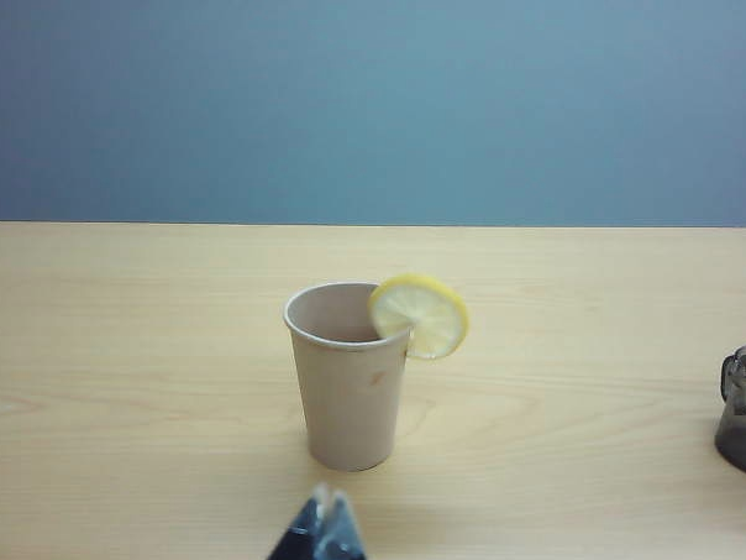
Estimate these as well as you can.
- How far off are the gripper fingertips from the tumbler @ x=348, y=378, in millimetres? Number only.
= 197
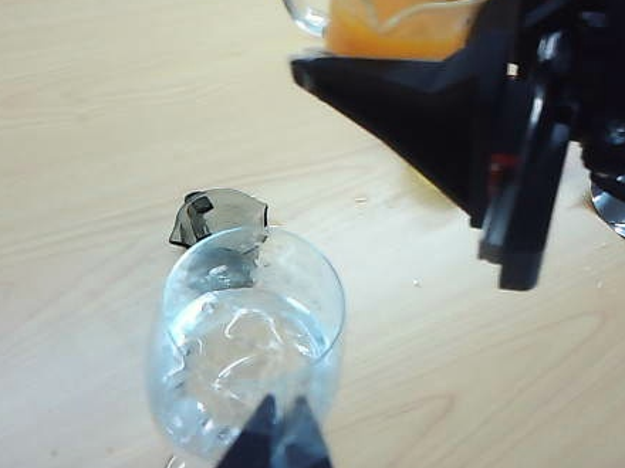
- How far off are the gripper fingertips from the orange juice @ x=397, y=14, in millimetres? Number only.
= 142
